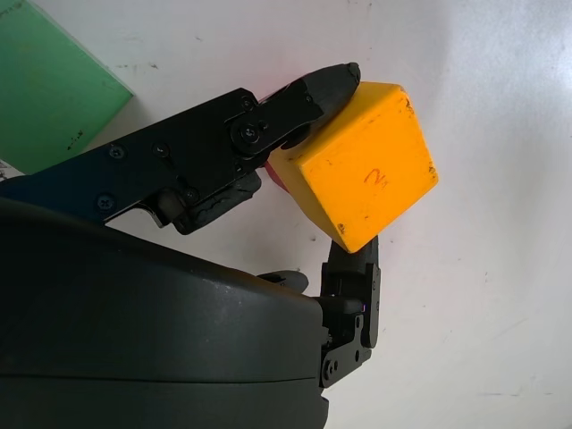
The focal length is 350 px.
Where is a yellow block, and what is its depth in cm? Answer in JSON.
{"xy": [354, 176], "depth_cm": 13.0}
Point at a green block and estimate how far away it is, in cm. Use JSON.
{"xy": [60, 97], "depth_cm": 12.1}
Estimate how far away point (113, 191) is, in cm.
7.3
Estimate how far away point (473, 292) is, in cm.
35.7
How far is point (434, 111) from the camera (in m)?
0.25
